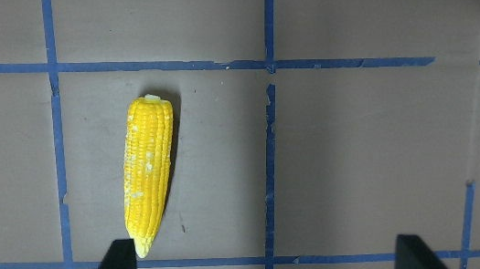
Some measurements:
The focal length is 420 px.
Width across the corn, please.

Around 4.6 cm.

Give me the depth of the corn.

Around 43.1 cm.

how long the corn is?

Around 18.4 cm.

